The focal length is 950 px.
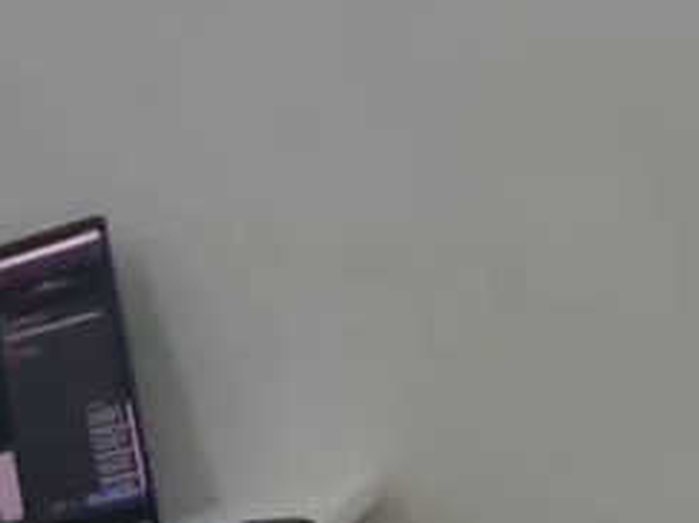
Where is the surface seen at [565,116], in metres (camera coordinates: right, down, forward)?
(0.163, -0.109, 0.707)

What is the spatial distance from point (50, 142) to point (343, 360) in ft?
1.06

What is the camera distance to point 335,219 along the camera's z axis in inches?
30.88

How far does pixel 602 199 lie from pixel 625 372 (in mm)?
132

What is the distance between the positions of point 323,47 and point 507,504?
1.283ft

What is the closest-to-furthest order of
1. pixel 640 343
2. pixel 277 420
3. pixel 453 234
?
pixel 640 343 → pixel 453 234 → pixel 277 420

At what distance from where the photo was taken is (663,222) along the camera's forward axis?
2.230 ft

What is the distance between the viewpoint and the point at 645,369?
68.7cm

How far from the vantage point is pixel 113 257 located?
86.7 cm

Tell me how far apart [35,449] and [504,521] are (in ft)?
1.31

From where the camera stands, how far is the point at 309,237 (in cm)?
79.4

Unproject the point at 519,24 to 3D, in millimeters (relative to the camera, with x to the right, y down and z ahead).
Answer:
(129, -178, 719)

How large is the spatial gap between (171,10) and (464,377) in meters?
0.39

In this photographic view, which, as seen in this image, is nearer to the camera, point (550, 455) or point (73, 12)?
point (550, 455)

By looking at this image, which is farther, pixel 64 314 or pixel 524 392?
pixel 64 314

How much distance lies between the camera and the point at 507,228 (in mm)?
727

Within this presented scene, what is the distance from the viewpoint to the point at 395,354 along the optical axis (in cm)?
76.8

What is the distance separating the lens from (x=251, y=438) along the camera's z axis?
82.1 cm

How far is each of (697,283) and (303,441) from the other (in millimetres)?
349

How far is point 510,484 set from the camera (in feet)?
2.40

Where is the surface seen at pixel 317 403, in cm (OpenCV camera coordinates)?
(-2.4, 11.8, 79.6)

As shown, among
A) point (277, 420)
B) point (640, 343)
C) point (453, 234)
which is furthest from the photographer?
point (277, 420)
